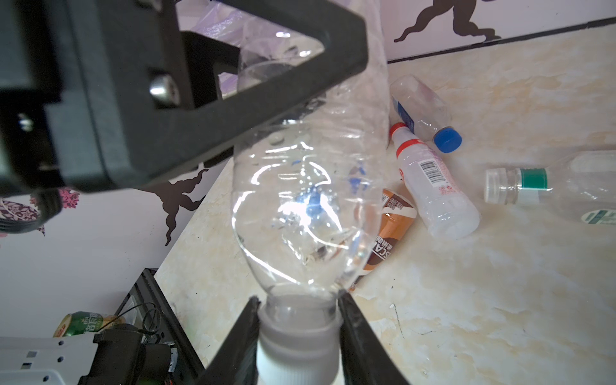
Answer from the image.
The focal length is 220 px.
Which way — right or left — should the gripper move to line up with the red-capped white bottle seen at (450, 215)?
right
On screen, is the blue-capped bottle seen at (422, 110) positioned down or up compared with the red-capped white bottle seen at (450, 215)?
up
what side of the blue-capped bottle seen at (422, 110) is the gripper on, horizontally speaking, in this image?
left
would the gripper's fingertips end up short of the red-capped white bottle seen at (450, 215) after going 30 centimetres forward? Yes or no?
no
